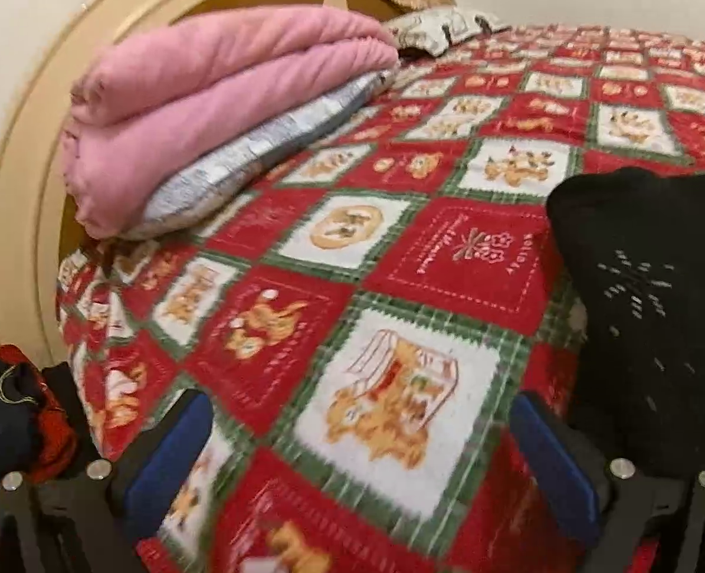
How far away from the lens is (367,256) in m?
0.22

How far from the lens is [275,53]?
39.8 cm

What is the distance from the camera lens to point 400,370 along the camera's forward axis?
0.505ft

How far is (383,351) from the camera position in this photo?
164mm

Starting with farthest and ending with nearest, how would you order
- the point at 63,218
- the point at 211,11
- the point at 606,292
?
the point at 211,11, the point at 63,218, the point at 606,292

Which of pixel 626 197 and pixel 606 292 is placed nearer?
pixel 606 292

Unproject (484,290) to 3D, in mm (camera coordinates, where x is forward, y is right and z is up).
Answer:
(167, 63, -2)

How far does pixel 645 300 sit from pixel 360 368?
124 millimetres

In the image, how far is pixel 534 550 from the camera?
0.08 m

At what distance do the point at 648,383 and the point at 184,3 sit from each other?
3.145ft

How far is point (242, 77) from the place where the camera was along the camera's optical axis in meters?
0.37

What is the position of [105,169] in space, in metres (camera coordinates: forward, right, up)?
(0.290, -0.250, 0.118)

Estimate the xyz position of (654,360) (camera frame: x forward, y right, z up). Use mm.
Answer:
(84, 97, -24)

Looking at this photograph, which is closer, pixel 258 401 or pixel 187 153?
pixel 258 401

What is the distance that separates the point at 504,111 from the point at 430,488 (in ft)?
1.22

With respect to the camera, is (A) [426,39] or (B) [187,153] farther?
(A) [426,39]

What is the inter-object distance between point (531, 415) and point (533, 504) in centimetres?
3.8

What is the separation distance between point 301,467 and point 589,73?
0.58 metres

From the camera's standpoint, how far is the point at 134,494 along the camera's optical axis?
0.06 m

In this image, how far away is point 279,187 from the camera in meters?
0.35

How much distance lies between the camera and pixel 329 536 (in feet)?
0.38

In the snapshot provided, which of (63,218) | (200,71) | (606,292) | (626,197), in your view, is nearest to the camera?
(606,292)

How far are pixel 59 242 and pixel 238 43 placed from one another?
0.51 meters
